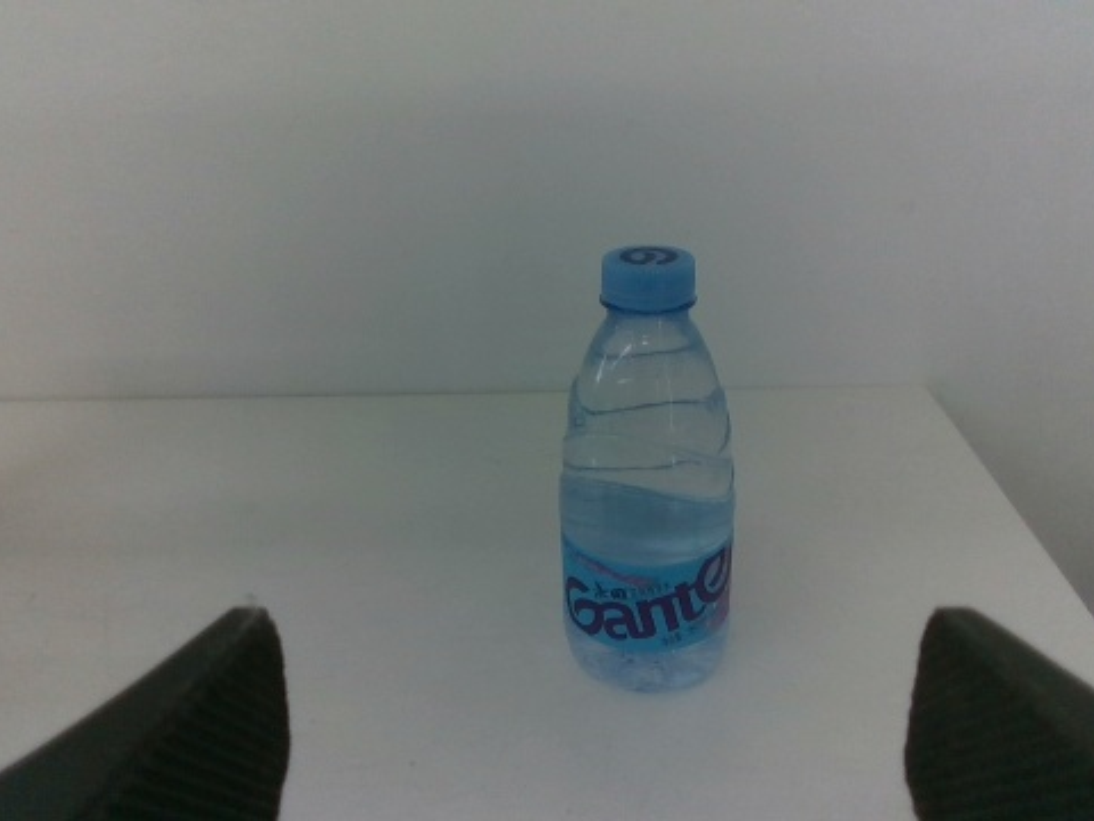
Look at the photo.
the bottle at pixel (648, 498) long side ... 6.4 inches.
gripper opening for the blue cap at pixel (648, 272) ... 1.2 inches.
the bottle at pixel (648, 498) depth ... 14.1 inches.
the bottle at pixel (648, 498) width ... 2.4 inches.
